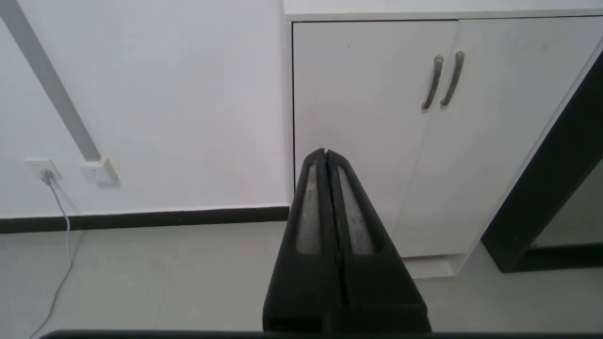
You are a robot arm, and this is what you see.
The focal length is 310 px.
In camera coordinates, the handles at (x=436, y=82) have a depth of 51.9 cm.
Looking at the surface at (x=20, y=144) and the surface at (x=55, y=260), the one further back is the surface at (x=55, y=260).
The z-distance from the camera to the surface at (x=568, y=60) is 53.2 cm.
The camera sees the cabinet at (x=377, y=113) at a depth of 55.9 cm.
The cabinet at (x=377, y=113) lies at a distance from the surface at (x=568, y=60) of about 33.6 cm.
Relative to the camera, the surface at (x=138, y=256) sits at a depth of 105.1 cm.
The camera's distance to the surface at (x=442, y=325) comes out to 88.2 cm.
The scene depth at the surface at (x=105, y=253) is 105.7 cm.
